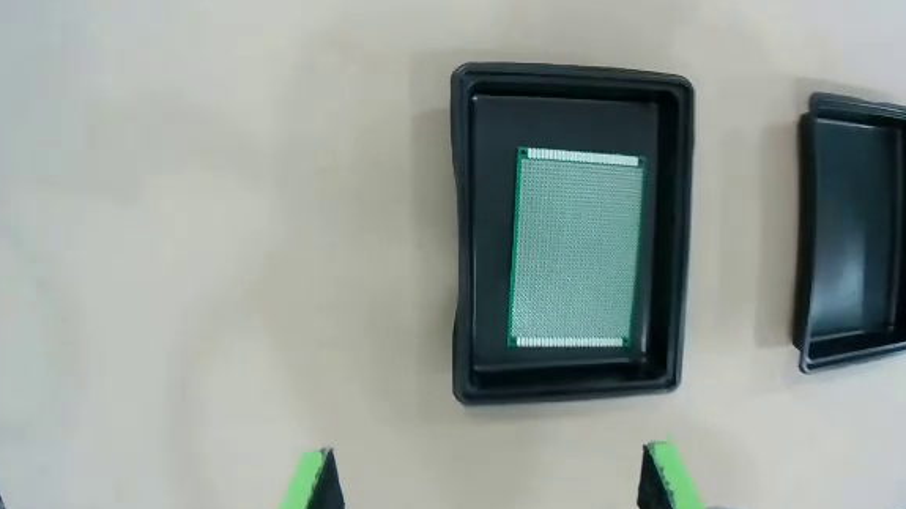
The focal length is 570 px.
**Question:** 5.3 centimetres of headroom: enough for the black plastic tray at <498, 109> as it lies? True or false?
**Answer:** true

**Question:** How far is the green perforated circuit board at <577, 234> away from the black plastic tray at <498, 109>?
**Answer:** 8.8 centimetres

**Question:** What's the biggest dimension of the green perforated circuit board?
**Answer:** 12.1 centimetres

